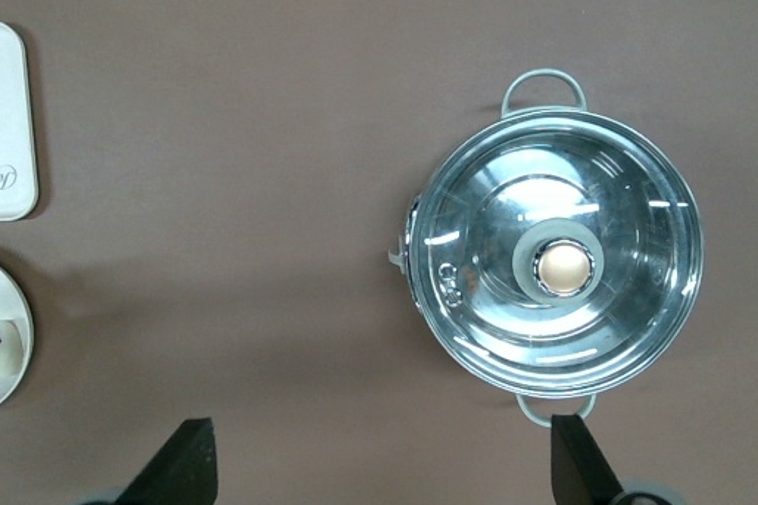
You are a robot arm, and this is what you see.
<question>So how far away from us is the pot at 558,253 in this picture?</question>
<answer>approx. 41.7 cm</answer>
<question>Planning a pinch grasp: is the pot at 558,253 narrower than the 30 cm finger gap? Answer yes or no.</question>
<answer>yes</answer>
